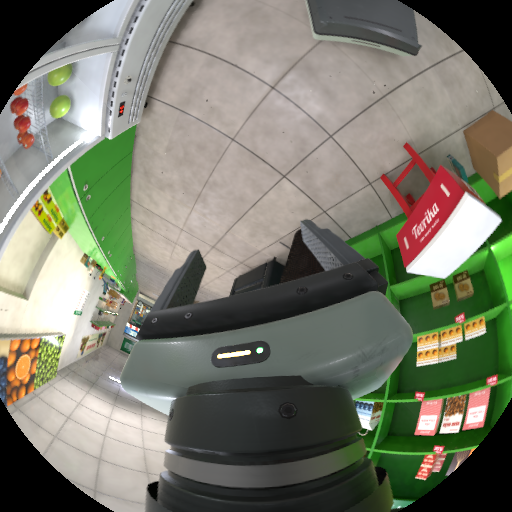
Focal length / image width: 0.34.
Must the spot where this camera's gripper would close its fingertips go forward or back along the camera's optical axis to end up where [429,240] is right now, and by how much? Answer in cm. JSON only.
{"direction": "forward", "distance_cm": 29.4}

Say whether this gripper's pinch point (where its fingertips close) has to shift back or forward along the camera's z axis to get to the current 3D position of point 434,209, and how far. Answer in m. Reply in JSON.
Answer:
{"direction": "forward", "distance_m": 0.258}

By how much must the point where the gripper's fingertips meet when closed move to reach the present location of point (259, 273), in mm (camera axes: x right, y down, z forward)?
(46, 217, 1877)

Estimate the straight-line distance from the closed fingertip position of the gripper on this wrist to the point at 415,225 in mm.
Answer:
869

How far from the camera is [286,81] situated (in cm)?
60.8

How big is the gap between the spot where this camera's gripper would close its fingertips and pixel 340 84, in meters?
1.066

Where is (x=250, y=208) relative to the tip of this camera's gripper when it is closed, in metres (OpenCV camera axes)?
(-0.043, -0.406, 1.328)

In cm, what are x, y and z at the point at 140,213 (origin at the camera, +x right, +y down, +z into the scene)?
(-152.1, -56.0, 193.2)

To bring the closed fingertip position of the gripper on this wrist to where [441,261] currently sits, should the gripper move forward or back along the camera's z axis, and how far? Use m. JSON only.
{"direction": "forward", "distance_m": 0.307}

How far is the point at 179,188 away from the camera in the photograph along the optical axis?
1.468 m

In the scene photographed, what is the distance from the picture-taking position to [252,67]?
562 millimetres

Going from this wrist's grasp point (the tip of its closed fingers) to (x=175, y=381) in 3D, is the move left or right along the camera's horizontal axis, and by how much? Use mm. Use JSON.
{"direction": "left", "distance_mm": 20}

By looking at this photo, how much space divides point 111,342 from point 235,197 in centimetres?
898.7

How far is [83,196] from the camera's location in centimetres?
78.0

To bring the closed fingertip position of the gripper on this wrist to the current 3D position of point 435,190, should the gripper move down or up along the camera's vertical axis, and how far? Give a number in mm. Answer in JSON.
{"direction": "up", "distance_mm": 263}

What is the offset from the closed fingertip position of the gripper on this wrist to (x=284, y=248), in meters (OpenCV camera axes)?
(0.312, -0.069, 1.696)

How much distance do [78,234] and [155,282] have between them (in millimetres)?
3692

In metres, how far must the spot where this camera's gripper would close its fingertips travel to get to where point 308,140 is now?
1.051

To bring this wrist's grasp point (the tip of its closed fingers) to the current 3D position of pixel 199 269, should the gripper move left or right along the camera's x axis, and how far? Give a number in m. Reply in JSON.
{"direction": "left", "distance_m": 0.052}

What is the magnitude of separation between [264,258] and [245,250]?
9.93 inches
